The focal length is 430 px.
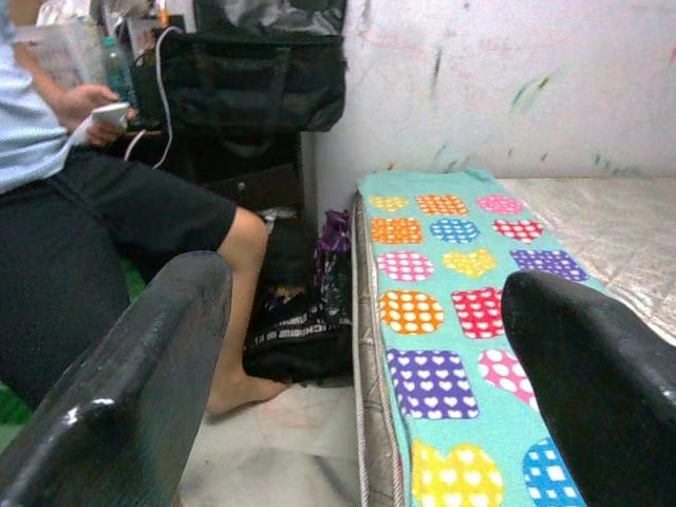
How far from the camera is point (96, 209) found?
27.26 inches

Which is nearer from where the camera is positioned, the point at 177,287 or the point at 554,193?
the point at 177,287

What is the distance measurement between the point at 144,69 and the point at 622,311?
1.190 meters

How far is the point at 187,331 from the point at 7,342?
0.622m

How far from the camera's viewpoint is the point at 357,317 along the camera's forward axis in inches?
33.33

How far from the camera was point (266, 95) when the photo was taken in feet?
3.220

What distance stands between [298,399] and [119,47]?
3.344 feet

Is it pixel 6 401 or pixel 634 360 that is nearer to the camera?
pixel 634 360

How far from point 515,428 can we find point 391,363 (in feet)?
0.621

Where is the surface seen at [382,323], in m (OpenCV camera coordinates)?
(0.065, 0.123, 0.742)

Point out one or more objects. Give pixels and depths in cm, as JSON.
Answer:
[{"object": "cloth", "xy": [455, 305], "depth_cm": 79.4}]

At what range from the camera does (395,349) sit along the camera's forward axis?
68.5cm

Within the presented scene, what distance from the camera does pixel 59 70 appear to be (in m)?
1.092

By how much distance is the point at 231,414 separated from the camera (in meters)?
1.064

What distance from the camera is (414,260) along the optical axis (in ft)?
3.073

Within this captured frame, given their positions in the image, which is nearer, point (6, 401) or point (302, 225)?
point (6, 401)

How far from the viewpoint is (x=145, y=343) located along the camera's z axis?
0.063m

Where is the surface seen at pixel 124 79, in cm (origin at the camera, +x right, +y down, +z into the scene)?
(-57.5, -44.7, 111.0)
